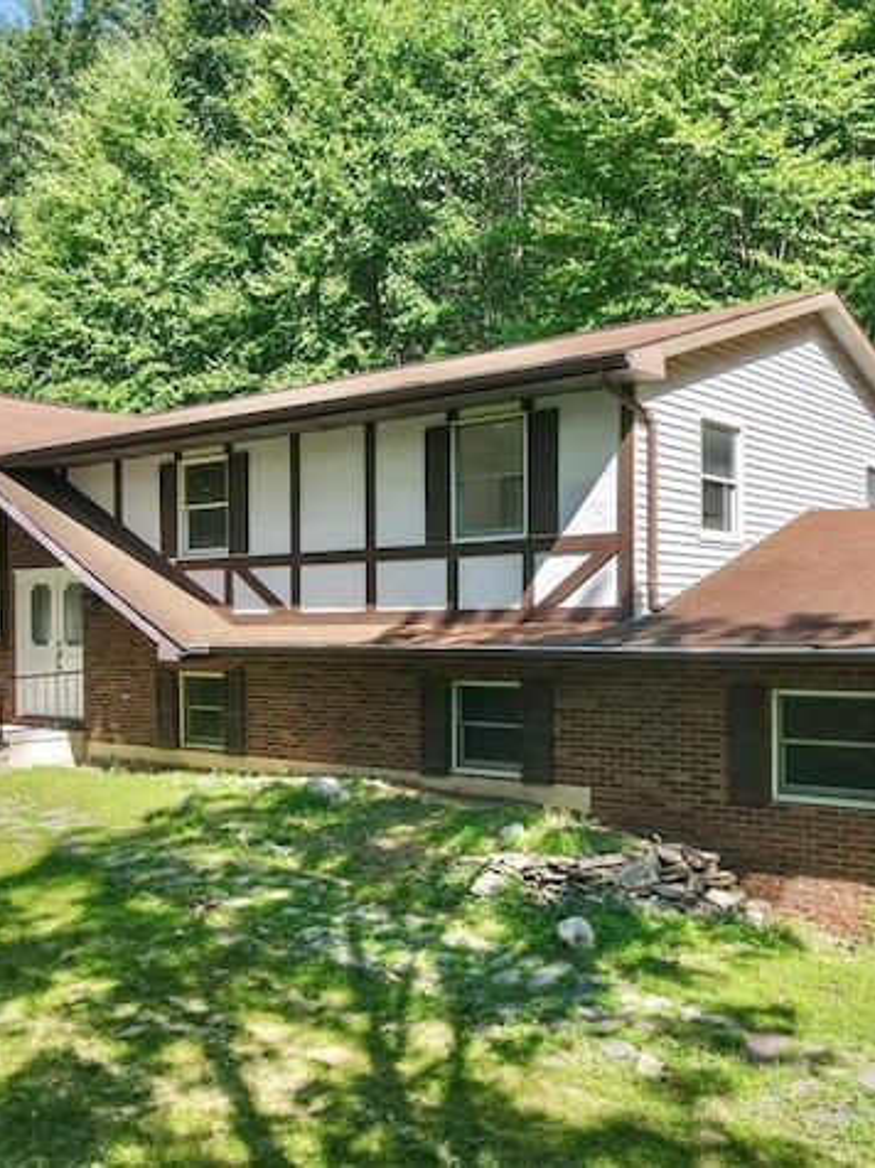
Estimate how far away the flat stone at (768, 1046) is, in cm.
648.8
